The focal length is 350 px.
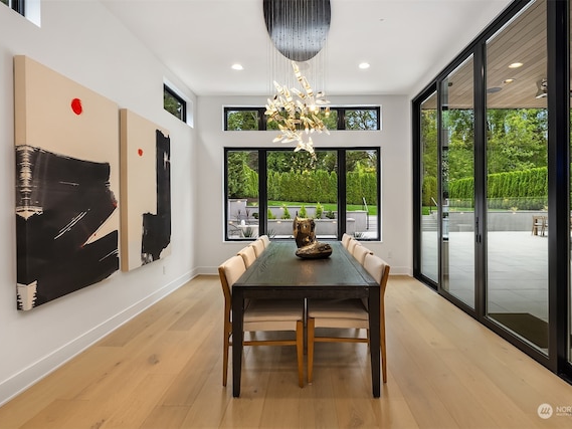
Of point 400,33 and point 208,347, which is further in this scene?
point 400,33

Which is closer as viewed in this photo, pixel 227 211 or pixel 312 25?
pixel 312 25

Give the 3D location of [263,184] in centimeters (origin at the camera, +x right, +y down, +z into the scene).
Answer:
(-40, -54, 623)

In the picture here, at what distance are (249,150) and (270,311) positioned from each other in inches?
166

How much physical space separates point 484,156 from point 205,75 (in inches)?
151

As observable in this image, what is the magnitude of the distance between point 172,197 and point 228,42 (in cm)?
220

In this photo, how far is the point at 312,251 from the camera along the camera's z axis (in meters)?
3.20

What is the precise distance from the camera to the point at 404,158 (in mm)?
5973

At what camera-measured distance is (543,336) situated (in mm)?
2748

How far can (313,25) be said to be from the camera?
11.5 ft

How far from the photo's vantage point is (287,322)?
7.80ft

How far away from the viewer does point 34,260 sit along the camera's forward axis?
2.35 metres

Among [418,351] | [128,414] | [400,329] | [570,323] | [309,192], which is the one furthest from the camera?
[309,192]

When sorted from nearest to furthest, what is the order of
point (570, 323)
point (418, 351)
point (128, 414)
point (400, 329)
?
point (128, 414) < point (570, 323) < point (418, 351) < point (400, 329)

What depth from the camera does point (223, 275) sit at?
225 centimetres

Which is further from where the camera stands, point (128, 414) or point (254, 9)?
point (254, 9)

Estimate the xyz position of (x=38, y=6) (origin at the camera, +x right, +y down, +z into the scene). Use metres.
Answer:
(-1.80, -1.51, 2.54)

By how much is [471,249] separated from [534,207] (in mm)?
1163

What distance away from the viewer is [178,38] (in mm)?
3936

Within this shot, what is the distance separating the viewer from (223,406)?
213cm

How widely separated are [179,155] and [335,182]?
8.87ft

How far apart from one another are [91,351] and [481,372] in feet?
10.2

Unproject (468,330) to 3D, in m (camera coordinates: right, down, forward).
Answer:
(1.81, 1.14, 3.39)
